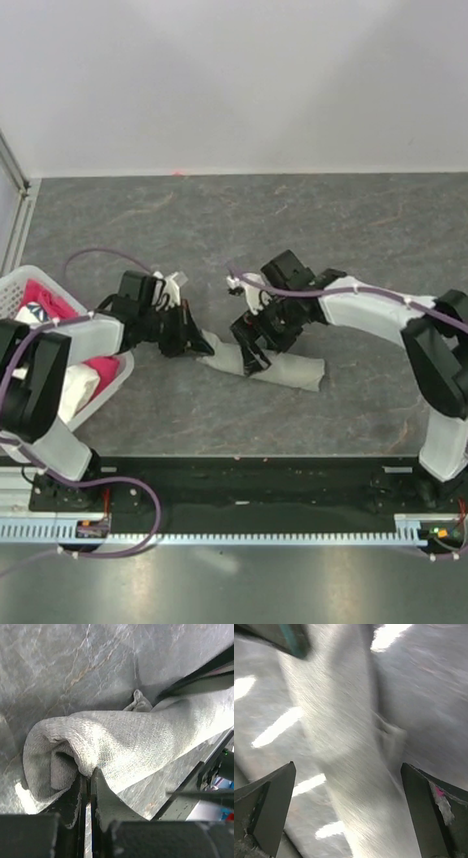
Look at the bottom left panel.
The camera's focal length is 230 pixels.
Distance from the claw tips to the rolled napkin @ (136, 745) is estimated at four centimetres.
